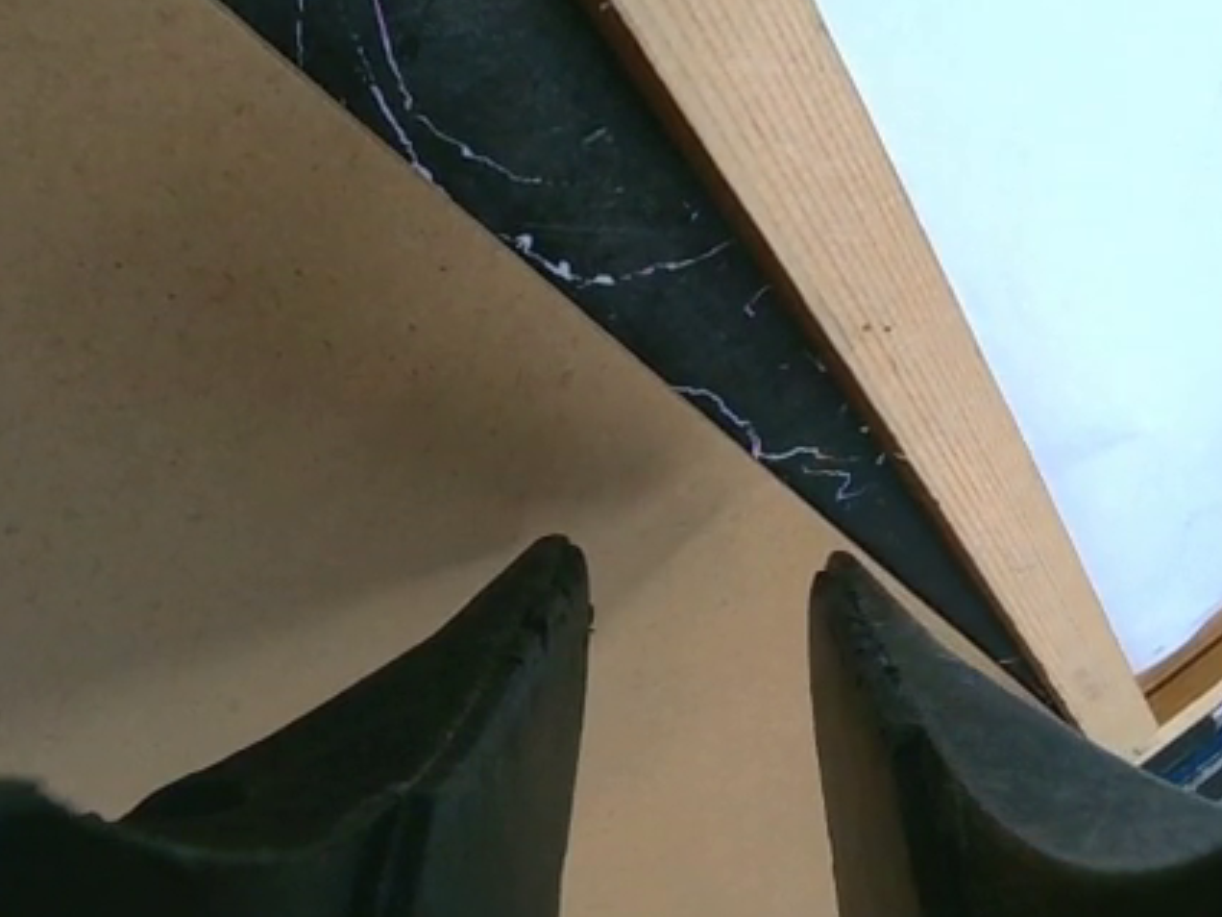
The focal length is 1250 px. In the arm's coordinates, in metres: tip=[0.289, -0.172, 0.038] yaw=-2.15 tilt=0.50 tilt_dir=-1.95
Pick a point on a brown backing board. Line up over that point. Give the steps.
Brown backing board: pixel (59, 405)
Where the gripper would land: (635, 478)
Error right in the image: about -0.056 m
Error up in the image: about 0.038 m
Image right, in the arm's axes = (cos(yaw), sin(yaw)) = (cos(-2.15), sin(-2.15)) = (-0.547, -0.837)
Image up, in the arm's axes = (-sin(yaw), cos(yaw)) = (0.837, -0.547)
Move = error right * image right + error up * image up = -0.056 * (-0.547, -0.837) + 0.038 * (0.837, -0.547) = (0.062, 0.026) m
Goal = tip + move = (0.289, -0.172) + (0.062, 0.026) = (0.351, -0.146) m
Distance to move = sqrt(0.062^2 + 0.026^2) = 0.067 m
Lined up before moving (within 0.02 m)? 0.067 >= 0.02, so no
